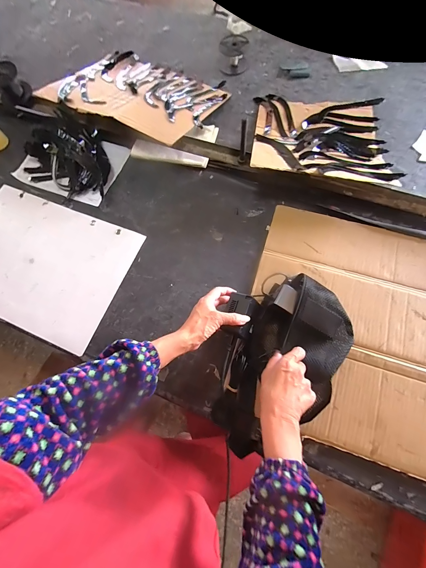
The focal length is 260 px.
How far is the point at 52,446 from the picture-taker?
0.836 ft

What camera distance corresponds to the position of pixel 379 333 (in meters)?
0.525

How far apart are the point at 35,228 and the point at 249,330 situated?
637mm

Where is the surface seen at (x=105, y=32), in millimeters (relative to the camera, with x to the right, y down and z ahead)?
(-415, -968, 982)

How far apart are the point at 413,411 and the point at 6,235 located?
1028mm

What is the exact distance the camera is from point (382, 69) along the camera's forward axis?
0.837 metres

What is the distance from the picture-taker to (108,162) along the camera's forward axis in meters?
0.714

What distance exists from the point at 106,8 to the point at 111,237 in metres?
1.035

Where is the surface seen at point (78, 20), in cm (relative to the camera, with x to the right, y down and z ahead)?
(-53.3, -104.5, 101.3)

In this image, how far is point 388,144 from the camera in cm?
71.2

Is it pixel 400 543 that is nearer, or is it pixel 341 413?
pixel 341 413

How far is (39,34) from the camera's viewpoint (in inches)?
39.51

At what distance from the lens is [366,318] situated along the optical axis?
0.538 meters

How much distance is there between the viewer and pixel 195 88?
0.822m

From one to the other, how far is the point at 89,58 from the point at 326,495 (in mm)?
2007

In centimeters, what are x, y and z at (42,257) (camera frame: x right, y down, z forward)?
(-44.3, -7.0, 66.3)

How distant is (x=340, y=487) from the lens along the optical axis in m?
1.125

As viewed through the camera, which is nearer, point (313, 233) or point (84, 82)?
point (313, 233)

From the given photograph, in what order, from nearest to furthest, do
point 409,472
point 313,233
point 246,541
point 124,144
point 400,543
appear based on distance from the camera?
point 246,541 → point 409,472 → point 313,233 → point 124,144 → point 400,543

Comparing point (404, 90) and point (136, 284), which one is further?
point (404, 90)

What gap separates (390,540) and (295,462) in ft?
4.113

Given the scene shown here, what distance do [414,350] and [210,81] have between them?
0.977m

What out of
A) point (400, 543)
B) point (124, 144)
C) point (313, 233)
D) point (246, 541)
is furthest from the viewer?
point (400, 543)
